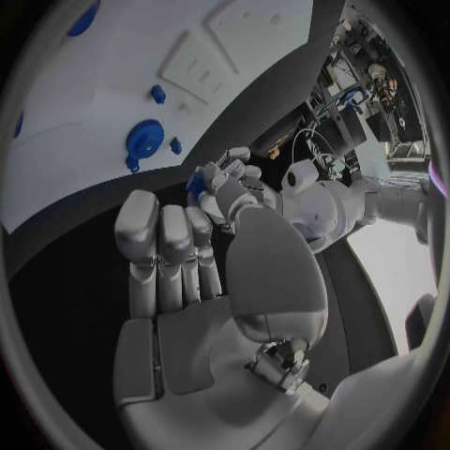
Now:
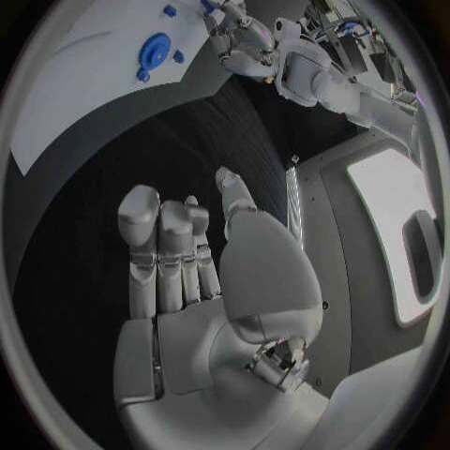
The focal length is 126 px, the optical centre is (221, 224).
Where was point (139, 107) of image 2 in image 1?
[133, 186]
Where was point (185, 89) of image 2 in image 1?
[184, 172]
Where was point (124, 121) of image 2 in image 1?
[116, 198]
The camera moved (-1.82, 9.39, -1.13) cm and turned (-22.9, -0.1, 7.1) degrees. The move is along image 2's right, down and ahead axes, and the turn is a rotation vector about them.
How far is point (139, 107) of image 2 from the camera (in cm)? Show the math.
Same point in image 1: (133, 186)
Lens distortion: too large to triangulate
Depth by eye ≈ 22.0 cm
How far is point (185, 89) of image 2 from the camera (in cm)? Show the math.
Same point in image 1: (184, 172)
Lens distortion: too large to triangulate
Depth by eye ≈ 32.7 cm
